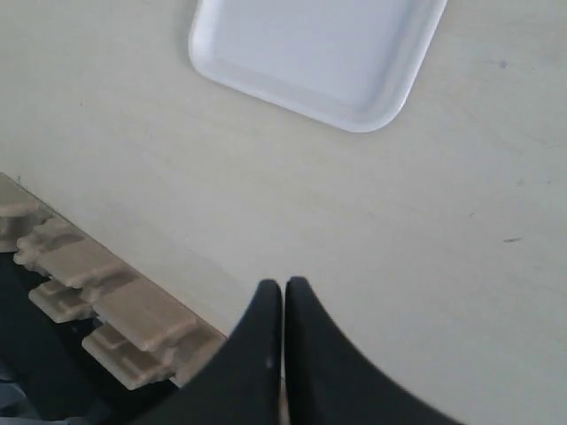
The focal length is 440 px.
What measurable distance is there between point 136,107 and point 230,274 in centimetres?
18.8

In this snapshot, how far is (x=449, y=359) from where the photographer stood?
0.957 feet

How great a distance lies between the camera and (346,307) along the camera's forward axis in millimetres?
326

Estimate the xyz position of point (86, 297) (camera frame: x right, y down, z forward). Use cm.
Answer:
(-19.3, 10.2, 43.4)

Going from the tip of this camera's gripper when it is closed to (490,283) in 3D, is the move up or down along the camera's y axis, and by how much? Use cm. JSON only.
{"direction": "down", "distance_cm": 2.5}

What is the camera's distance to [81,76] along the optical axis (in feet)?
1.517

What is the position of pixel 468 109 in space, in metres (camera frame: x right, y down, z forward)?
(0.121, -0.056, 0.285)

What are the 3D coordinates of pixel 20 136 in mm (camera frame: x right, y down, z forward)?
(-304, -68, 513)

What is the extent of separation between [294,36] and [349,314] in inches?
8.57

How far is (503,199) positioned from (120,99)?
13.86 inches

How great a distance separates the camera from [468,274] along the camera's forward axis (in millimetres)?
286

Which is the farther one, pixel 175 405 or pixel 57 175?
pixel 57 175

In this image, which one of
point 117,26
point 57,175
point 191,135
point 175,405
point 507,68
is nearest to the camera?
point 175,405

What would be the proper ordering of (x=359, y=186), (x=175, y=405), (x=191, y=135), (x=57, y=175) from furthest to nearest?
(x=57, y=175) > (x=191, y=135) > (x=359, y=186) > (x=175, y=405)

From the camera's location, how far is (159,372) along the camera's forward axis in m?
0.392

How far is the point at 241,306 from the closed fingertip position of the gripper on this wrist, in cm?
26.1

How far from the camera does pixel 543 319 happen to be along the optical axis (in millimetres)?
266

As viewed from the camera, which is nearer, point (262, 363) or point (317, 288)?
point (262, 363)

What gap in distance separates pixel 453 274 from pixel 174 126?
0.876 feet

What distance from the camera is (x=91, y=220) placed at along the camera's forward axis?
18.02 inches

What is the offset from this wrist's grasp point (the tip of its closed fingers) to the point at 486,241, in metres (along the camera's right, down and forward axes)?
(0.131, -0.002, 0.160)

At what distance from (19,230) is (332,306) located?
369 millimetres

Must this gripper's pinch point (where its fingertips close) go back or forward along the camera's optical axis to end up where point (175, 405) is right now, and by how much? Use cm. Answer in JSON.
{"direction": "back", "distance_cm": 5.8}

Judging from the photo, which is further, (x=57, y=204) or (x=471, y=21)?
(x=57, y=204)

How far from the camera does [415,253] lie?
302mm

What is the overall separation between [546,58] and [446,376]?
0.211 m

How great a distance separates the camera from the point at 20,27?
509 mm
